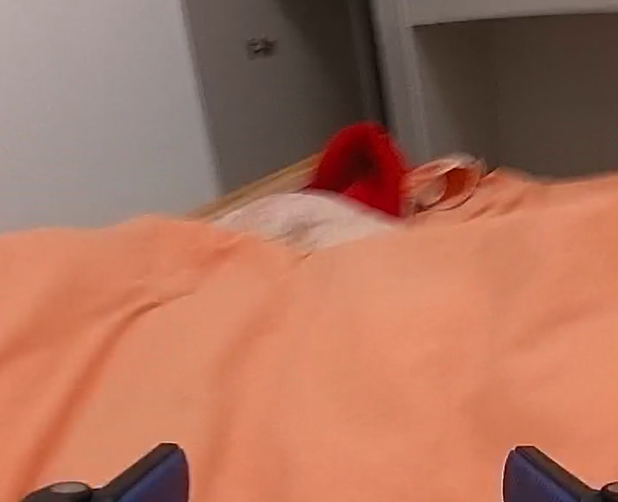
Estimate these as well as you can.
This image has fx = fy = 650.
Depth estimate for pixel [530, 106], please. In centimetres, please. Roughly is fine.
209 centimetres.

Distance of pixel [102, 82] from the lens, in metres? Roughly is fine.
1.60 metres from the camera.

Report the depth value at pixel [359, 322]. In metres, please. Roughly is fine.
Around 0.49 metres.

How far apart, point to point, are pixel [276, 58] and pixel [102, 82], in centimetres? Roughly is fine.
Looks like 65 centimetres.

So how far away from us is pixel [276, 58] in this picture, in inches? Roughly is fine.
Approximately 81 inches.

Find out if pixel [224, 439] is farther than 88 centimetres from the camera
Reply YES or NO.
NO

